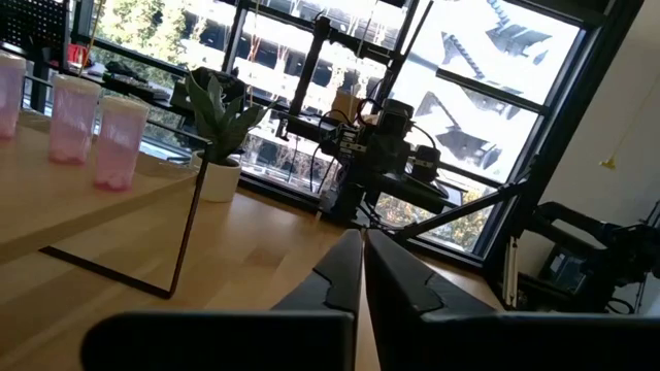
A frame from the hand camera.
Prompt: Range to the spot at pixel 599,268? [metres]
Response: 0.766 m

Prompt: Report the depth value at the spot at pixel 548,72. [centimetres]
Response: 260.2 cm

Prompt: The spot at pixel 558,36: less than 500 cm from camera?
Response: yes

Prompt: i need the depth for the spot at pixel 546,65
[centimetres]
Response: 258.3 cm

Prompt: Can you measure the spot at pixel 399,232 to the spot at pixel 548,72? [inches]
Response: 102.4 in

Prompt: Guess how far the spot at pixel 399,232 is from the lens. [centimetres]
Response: 77.0 cm

